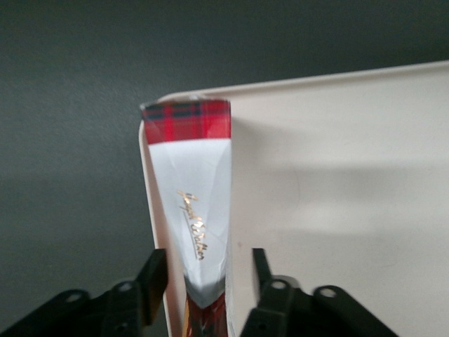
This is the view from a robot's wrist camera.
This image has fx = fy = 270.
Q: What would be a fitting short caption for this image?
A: Gripper around a plaid-topped package
Q: In the wrist-mounted camera's frame, is an up or a down shift needed to point at the point at pixel [193, 203]?
A: up
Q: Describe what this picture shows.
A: A slim package with a red plaid top, a white middle section with gold lettering and a dark reddish-brown lower end sits at the edge of a pale tray-like container on a dark surface, between two black gripper fingers.
Q: What lateral correction lines the TCP up with the point at pixel [193, 203]? (Unit: m)
A: left: 0.005m
